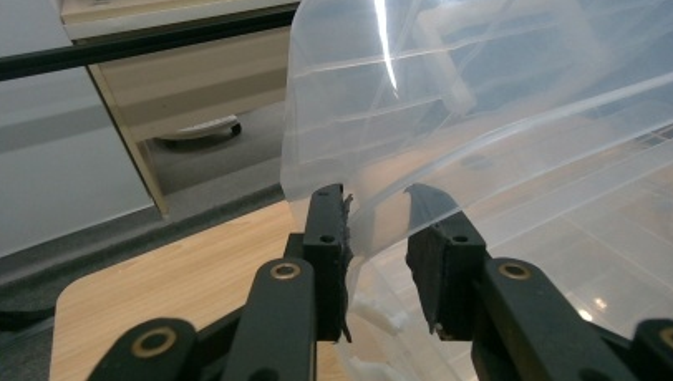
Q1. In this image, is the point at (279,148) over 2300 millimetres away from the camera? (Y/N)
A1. N.

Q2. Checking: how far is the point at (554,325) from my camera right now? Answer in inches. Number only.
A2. 2.2

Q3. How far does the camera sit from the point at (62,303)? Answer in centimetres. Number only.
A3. 37.5

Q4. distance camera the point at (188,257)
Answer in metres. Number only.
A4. 0.417

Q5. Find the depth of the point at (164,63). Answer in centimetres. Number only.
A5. 118.0

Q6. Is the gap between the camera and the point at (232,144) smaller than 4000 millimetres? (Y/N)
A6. Y.

